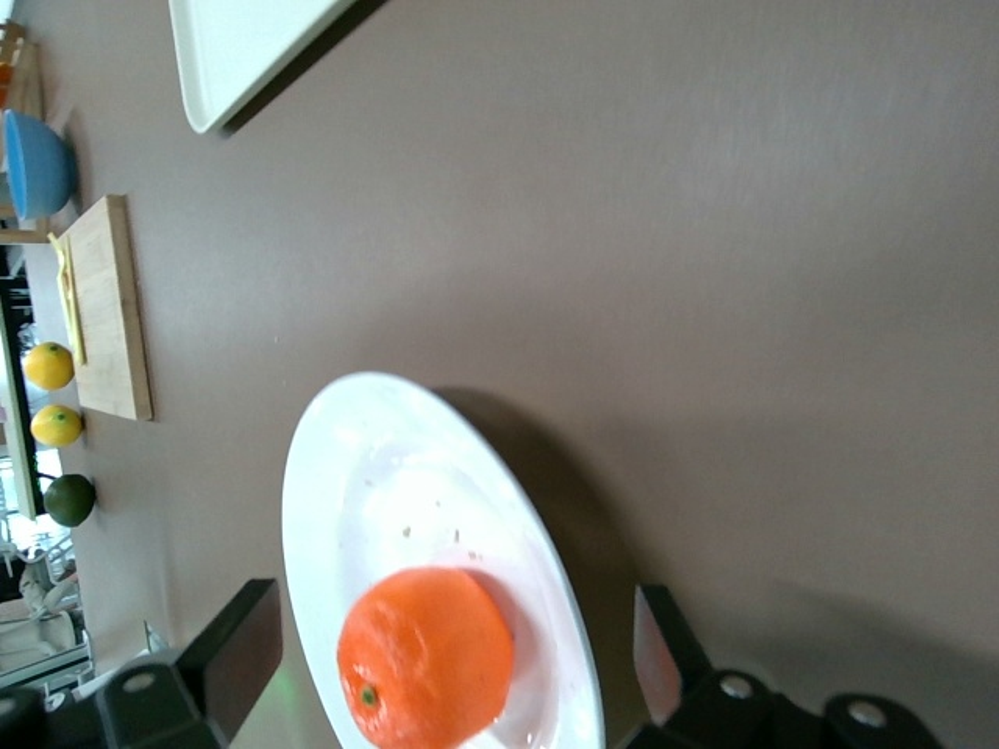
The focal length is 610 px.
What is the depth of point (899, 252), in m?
0.15
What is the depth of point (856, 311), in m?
0.15
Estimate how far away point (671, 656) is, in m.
0.12
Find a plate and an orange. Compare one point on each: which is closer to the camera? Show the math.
Plate: at (394, 482), depth ~ 30.9 cm
Orange: at (425, 651), depth ~ 22.0 cm
Comparison: 22.0 < 30.9
Closer to the camera: orange
